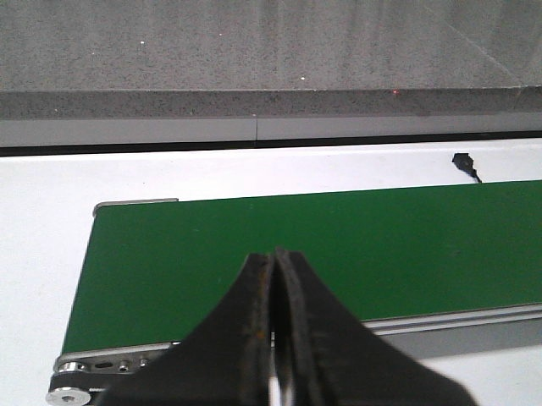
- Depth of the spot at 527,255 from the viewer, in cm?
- That's 38.0 centimetres.
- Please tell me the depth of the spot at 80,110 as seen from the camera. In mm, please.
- Its depth is about 531 millimetres.
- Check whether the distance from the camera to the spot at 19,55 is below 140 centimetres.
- Yes
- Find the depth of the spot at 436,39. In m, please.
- Roughly 0.713 metres from the viewpoint.
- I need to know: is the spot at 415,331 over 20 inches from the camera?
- No
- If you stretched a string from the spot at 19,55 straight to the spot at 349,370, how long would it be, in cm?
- I'd say 66.1 centimetres.
